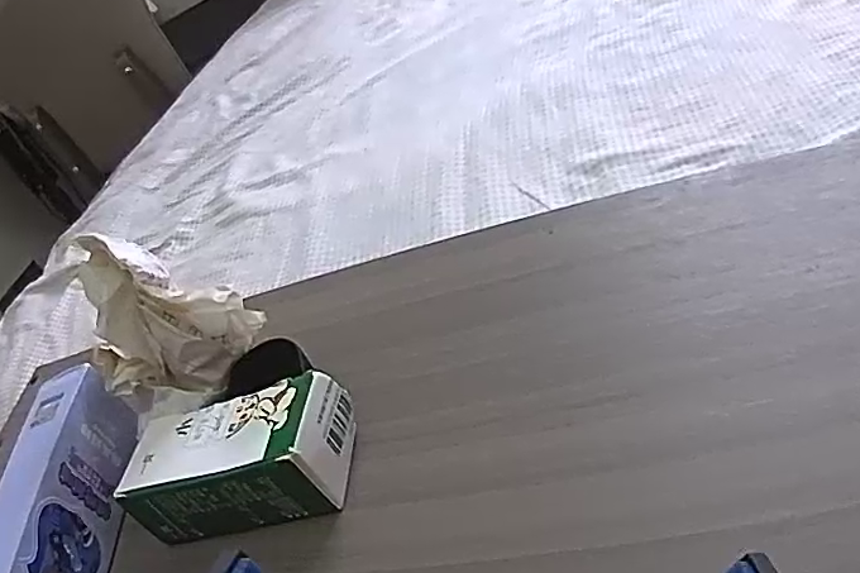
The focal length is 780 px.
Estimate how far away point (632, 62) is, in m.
0.576
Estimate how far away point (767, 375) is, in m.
0.207
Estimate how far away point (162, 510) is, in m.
0.243
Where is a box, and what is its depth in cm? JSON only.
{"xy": [272, 454], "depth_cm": 22.2}
